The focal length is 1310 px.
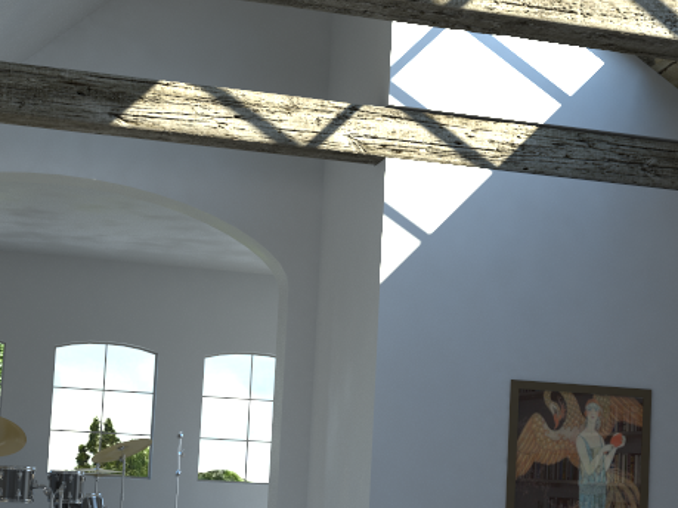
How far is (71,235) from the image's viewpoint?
1099 centimetres

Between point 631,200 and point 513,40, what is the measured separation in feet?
3.19

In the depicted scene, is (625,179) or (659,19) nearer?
(659,19)

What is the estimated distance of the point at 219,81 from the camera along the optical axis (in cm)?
739

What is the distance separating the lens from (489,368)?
20.3 ft

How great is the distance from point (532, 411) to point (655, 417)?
65 cm

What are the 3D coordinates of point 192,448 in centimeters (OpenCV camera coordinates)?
(-137, 182, 1218)

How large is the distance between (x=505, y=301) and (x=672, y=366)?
3.03 feet

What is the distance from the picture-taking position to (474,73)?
639 centimetres

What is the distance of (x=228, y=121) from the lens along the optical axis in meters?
6.07

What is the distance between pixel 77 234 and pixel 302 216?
4.01 metres

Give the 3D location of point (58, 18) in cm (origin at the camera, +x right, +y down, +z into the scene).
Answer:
(-144, -120, 686)

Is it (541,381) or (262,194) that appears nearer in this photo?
(541,381)

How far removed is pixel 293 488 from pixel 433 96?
7.58 ft

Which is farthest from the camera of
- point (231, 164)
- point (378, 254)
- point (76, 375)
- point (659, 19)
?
point (76, 375)

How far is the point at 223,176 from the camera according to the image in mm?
7319

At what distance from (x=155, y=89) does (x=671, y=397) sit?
9.47 ft

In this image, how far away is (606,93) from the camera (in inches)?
258

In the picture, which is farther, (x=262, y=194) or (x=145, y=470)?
(x=145, y=470)

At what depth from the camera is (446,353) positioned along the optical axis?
6.15 metres

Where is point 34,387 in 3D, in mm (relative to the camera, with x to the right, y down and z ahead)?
(-2777, 1219, 11901)

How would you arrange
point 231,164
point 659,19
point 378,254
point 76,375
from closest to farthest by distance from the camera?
point 659,19, point 378,254, point 231,164, point 76,375

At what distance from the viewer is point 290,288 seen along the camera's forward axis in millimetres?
7320
